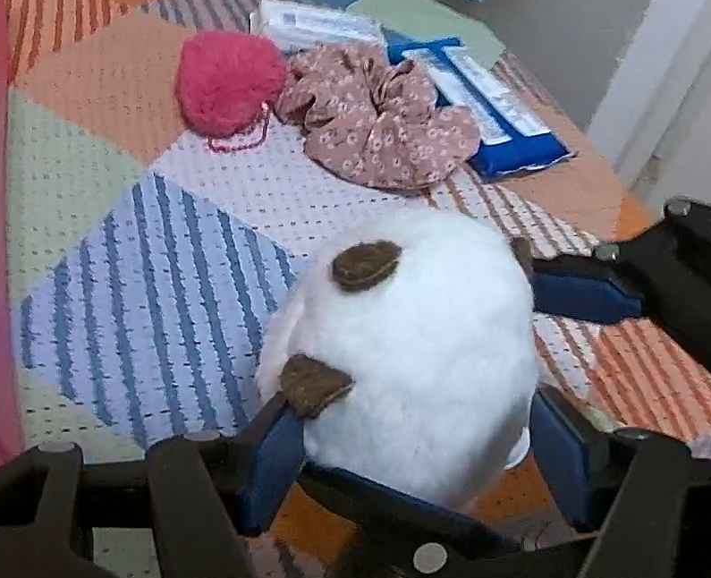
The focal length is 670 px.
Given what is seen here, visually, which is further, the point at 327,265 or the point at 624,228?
the point at 624,228

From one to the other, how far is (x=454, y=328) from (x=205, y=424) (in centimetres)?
13.3

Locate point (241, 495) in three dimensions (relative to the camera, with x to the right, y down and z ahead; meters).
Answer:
(-0.019, 0.034, 0.106)

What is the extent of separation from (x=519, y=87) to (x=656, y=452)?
42.6 centimetres

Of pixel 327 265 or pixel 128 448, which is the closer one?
pixel 327 265

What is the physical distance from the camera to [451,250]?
160mm

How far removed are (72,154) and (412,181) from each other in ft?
0.589

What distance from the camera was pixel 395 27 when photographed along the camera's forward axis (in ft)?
1.614

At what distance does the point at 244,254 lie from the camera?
1.006ft

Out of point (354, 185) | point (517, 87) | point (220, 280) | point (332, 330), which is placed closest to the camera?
point (332, 330)

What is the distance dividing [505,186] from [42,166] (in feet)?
0.855

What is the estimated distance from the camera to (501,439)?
15.8 cm

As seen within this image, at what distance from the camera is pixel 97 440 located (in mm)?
234

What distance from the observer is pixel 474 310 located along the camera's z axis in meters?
0.154

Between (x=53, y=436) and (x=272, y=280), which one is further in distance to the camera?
(x=272, y=280)

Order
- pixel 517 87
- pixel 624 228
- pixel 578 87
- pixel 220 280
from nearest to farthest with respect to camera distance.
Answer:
1. pixel 220 280
2. pixel 624 228
3. pixel 517 87
4. pixel 578 87

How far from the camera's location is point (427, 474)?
149 mm

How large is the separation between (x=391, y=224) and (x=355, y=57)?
0.235 meters

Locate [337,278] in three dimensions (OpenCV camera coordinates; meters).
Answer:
(-0.004, -0.002, 0.156)

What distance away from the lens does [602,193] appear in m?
0.409

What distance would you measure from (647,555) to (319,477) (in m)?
0.093

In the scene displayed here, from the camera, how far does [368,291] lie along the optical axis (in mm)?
155

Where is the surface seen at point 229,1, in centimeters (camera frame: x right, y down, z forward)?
(-9.9, -21.6, 46.9)
